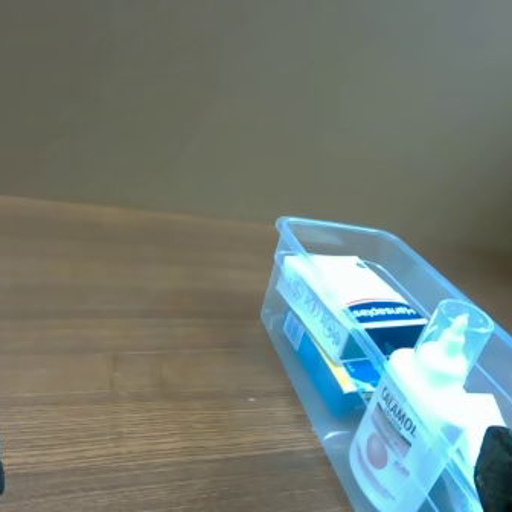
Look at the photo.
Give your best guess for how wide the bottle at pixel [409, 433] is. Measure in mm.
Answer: Somewhere near 46 mm.
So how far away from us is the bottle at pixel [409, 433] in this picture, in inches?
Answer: 11 in or so.
